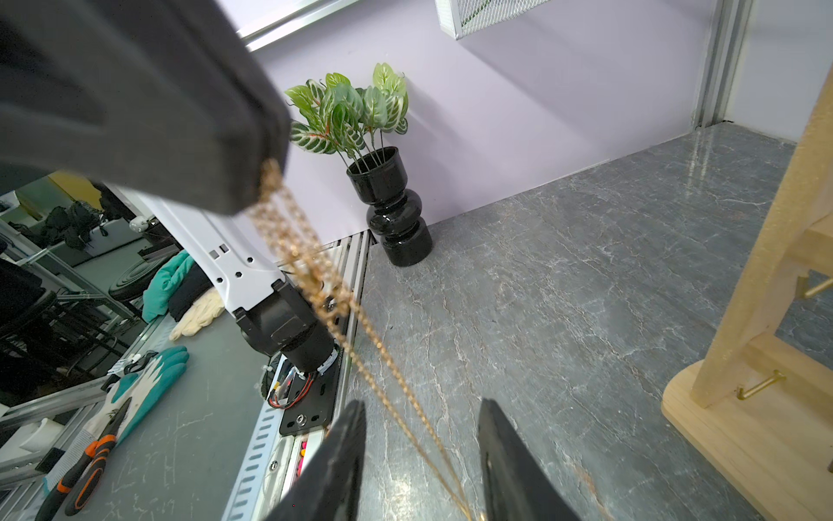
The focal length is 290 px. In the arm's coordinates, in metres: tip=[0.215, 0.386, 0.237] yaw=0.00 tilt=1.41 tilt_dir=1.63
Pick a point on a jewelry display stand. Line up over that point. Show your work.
Jewelry display stand: at (747, 402)
Spot straight below the gripper: (420, 419)
Gap right in the image ≈ 0.204 m
Gap up in the image ≈ 0.077 m
Image right, in the arm's axes = (cos(yaw), sin(yaw)) = (cos(0.00), sin(0.00)) = (1.000, 0.000)
Image up, in the arm's axes = (-sin(yaw), cos(yaw)) = (0.000, 1.000)
Move = gap right × image right + gap up × image up = 0.204 × (1.000, 0.000) + 0.077 × (0.000, 1.000) = (0.204, 0.077) m
New position = tip + move = (0.215, 0.386) + (0.204, 0.077) = (0.419, 0.463) m
Distance to move = √(0.204² + 0.077²) = 0.218 m
Lined up already (within 0.02 m)? 0.218 ≥ 0.02, so no
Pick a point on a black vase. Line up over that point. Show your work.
Black vase: at (380, 178)
Spot straight below the gripper: (420, 419)
Gap right in the image ≈ -0.084 m
Gap up in the image ≈ 0.374 m
Image right, in the arm's axes = (cos(yaw), sin(yaw)) = (cos(0.00), sin(0.00)) = (1.000, 0.000)
Image up, in the arm's axes = (-sin(yaw), cos(yaw)) = (0.000, 1.000)
Move = gap right × image right + gap up × image up = -0.084 × (1.000, 0.000) + 0.374 × (0.000, 1.000) = (-0.084, 0.374) m
New position = tip + move = (0.215, 0.386) + (-0.084, 0.374) = (0.131, 0.760) m
Distance to move = √((-0.084)² + 0.374²) = 0.383 m
Lined up already (within 0.02 m)? 0.383 ≥ 0.02, so no
